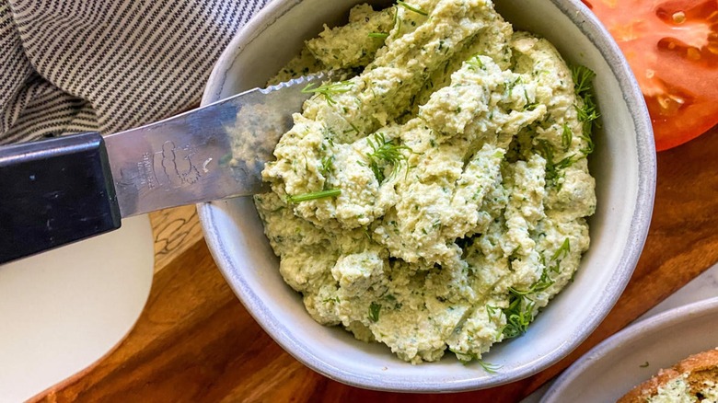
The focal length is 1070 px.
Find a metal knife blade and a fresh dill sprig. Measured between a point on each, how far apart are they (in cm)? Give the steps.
Metal knife blade: at (202, 150), depth ≈ 31.3 cm
Fresh dill sprig: at (587, 104), depth ≈ 32.3 cm
Gap in the image plane ≈ 11.6 cm
Depth gap = 32.3 − 31.3 = 1.0 cm
Total distance = √(gap in the image plane² + depth gap²) = √(11.6² + 1.0²) = 11.6 cm
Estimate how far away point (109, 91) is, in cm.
36.1
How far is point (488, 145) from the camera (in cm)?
30.8
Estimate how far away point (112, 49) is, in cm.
35.9
